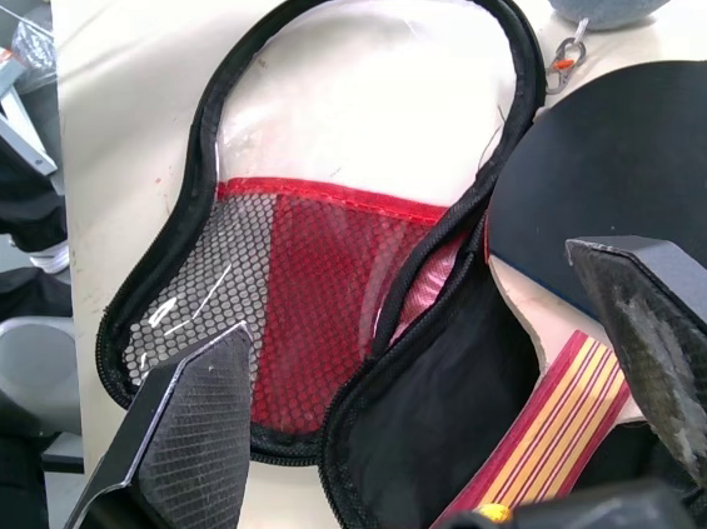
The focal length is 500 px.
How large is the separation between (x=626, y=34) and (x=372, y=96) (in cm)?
12.8

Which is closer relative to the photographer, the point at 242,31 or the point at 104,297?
the point at 104,297

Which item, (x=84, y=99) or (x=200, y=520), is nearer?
(x=200, y=520)

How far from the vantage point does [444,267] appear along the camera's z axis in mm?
200

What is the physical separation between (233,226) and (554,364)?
0.501 feet

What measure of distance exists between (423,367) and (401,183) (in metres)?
0.10

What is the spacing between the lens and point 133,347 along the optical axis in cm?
20.3

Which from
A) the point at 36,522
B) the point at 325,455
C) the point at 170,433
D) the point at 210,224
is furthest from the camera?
the point at 36,522

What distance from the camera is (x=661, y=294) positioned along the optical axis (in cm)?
7.1

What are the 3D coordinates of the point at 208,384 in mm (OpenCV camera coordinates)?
(-25, 21, 86)

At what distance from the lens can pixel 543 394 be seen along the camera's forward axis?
153 mm

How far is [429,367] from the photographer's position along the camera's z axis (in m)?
0.18

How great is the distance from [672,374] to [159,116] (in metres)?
0.28

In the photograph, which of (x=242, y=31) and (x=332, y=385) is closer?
(x=332, y=385)

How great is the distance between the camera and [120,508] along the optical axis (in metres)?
0.06

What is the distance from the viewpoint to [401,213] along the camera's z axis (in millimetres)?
223

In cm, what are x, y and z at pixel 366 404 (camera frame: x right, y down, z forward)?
(0.5, 5.1, 17.6)

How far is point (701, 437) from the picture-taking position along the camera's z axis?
0.07 meters

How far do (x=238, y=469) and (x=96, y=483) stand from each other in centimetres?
2.9

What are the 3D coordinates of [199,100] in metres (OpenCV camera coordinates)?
(-0.086, -0.092, 0.280)

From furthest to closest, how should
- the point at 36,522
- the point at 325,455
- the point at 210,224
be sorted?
the point at 36,522
the point at 210,224
the point at 325,455

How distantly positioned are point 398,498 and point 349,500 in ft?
0.05

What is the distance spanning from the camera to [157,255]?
224 mm
